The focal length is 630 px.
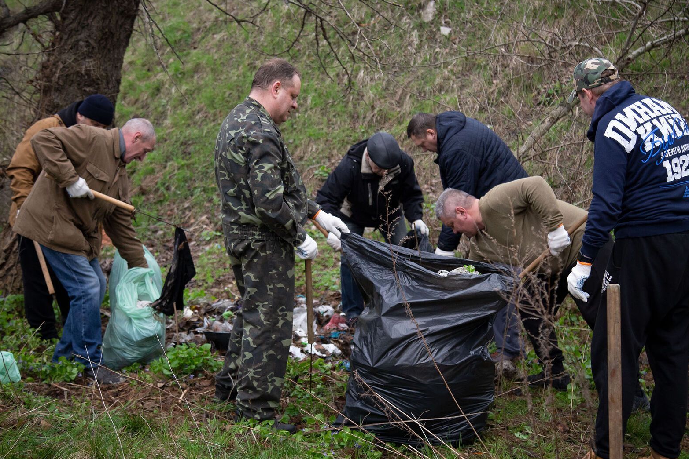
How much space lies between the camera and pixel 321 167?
27.5 ft

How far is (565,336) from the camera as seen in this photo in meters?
4.59

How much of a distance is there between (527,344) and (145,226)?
6.20m

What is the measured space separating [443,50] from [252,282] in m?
6.40

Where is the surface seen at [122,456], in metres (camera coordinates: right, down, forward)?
(-0.97, 0.99, 2.78)

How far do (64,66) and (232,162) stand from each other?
3116mm

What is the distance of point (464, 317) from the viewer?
3151mm

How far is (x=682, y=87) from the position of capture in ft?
22.0

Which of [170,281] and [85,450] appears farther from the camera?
[170,281]

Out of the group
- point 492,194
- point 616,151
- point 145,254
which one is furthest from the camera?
point 145,254

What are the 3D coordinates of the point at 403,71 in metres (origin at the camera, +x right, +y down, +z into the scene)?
(0.84, -2.24, 8.91)

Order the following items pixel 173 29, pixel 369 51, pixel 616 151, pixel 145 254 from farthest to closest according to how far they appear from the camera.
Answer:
pixel 173 29, pixel 369 51, pixel 145 254, pixel 616 151

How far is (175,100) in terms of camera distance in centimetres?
1108

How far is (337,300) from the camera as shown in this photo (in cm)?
588

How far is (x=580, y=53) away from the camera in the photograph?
6.46 m

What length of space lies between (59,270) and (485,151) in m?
2.99

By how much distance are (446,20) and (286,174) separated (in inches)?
266

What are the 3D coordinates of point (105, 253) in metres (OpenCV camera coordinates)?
(-2.94, 0.30, 7.88)

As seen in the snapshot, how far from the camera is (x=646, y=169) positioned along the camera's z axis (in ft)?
9.10

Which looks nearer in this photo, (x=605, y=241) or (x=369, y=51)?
(x=605, y=241)

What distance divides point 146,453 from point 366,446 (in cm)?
105

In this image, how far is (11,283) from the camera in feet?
18.3

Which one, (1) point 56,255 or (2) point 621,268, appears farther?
(1) point 56,255
